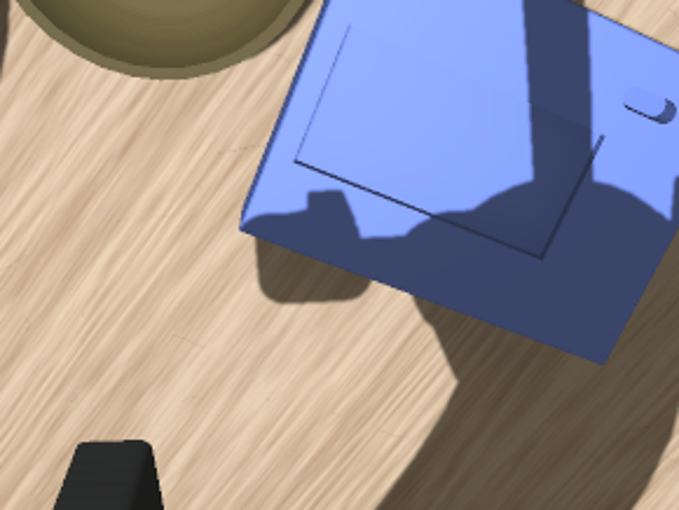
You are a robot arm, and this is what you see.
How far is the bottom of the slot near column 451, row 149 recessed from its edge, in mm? 4
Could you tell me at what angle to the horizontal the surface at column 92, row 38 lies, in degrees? 56
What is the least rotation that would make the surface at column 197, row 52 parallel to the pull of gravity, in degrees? 33
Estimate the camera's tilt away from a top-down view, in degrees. 20
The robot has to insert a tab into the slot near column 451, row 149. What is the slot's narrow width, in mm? 39
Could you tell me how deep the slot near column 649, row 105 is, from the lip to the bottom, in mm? 9
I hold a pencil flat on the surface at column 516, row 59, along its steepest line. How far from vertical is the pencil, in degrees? 90
